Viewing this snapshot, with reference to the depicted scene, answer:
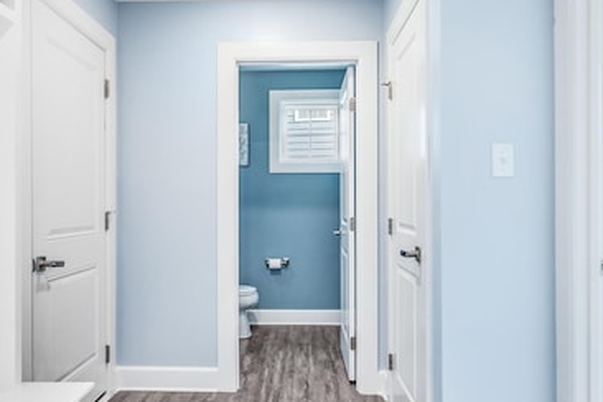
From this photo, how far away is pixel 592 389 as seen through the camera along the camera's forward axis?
65.8 inches

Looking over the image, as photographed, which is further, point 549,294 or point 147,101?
point 147,101

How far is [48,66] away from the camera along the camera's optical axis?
2.29 m

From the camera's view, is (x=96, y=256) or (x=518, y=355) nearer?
(x=518, y=355)

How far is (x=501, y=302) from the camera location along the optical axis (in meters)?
1.80

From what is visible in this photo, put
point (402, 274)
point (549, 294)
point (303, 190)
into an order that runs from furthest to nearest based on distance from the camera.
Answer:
1. point (303, 190)
2. point (402, 274)
3. point (549, 294)

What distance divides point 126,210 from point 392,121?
1.65 metres

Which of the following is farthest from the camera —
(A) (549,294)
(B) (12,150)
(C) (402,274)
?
(C) (402,274)

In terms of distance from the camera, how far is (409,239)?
2.40 m

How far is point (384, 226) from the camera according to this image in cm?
301

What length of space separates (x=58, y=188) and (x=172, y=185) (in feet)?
2.60

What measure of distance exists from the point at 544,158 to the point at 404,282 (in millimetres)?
958

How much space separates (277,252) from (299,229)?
30 cm

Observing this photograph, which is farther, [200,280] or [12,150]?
[200,280]

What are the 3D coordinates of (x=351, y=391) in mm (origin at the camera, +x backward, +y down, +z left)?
(-3056, 1146, -300)

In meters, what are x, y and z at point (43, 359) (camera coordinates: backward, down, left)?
(-2.20, 0.70, 1.14)

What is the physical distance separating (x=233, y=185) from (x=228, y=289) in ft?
2.04

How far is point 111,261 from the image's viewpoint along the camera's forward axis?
115 inches

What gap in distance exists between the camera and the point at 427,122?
199 cm

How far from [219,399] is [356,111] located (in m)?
1.88

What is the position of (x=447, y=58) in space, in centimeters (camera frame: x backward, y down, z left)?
(-182, -50, -51)

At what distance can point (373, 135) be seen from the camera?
3072 mm

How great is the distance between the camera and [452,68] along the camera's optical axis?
1.82 metres
